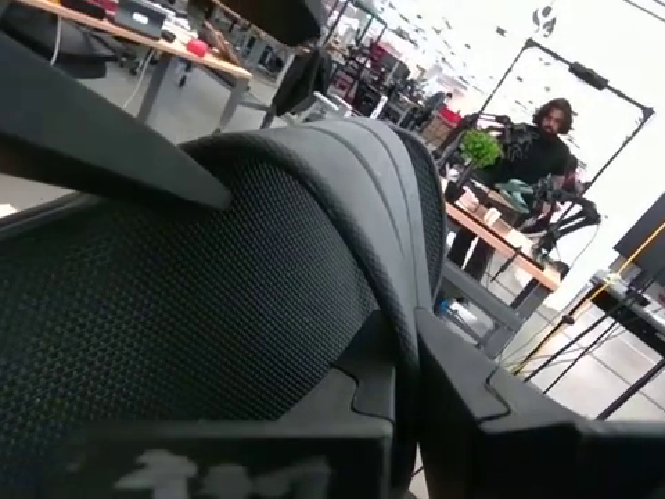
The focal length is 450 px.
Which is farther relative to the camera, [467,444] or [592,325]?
[592,325]

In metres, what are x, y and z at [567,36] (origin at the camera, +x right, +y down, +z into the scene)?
(1.498, -1.356, 2.752)

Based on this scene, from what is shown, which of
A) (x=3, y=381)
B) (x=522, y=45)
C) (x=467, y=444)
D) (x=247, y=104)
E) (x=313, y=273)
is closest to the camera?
(x=467, y=444)

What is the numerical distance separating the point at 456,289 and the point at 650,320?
0.94 metres

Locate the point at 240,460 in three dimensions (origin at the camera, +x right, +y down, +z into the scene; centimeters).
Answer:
(-0.7, 1.7, 3.5)

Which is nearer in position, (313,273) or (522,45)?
(313,273)

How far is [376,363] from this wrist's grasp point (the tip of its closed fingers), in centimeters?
3.5

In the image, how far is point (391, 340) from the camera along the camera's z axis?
0.278 feet

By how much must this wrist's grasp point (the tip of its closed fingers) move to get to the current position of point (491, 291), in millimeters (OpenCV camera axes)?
(906, 226, 2429)

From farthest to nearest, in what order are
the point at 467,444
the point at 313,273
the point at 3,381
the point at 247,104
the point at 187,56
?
1. the point at 247,104
2. the point at 187,56
3. the point at 313,273
4. the point at 3,381
5. the point at 467,444

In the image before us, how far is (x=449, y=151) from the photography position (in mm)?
2731

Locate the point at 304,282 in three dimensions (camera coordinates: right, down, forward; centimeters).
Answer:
(-0.6, 0.7, 10.3)

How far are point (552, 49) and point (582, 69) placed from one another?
230mm

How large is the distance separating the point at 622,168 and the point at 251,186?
3.18 metres

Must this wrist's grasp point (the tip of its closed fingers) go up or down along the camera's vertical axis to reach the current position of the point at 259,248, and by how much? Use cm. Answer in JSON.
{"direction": "up", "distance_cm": 2.0}

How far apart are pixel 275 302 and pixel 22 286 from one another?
0.153ft

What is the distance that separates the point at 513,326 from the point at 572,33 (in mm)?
1892

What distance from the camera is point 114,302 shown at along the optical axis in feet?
0.29

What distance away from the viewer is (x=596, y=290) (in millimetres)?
2222

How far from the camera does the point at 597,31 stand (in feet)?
8.67

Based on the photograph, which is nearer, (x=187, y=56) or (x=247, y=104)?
(x=187, y=56)

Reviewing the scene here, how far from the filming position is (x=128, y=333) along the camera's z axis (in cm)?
8.9

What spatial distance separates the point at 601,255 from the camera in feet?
7.82

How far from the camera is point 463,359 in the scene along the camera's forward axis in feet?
0.25

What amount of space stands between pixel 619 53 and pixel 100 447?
3.33m

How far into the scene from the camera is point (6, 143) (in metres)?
0.05

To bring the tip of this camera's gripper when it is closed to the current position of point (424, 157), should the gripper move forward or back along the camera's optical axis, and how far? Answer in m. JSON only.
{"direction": "forward", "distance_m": 0.057}
